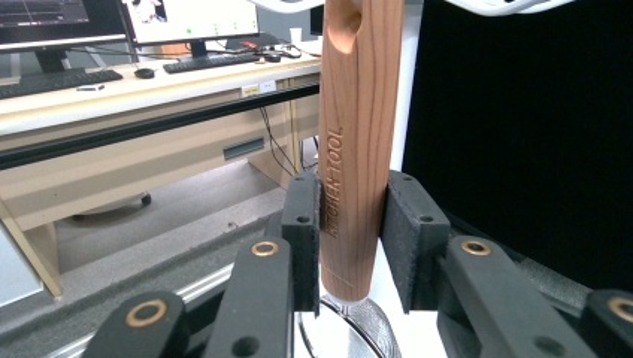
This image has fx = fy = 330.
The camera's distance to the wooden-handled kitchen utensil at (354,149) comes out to 0.088 m.
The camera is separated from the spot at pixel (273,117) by 1.716 m.
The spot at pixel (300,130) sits 1.856 m from the camera.
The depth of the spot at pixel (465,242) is 0.072 m.
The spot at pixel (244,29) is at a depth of 1.849 m.
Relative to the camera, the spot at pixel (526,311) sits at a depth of 0.053 m.
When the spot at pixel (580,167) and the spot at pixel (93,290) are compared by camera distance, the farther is the spot at pixel (93,290).
